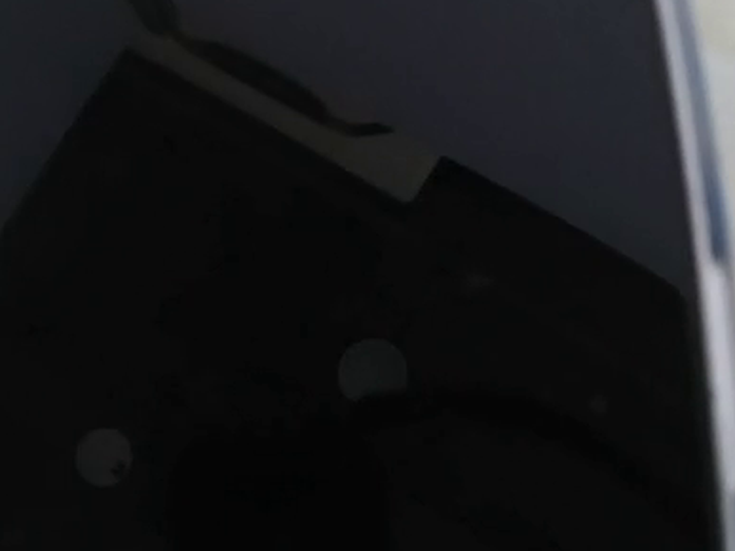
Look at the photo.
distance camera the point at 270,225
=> 99 millimeters
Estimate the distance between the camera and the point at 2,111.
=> 95 millimeters
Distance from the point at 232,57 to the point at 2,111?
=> 25 millimeters
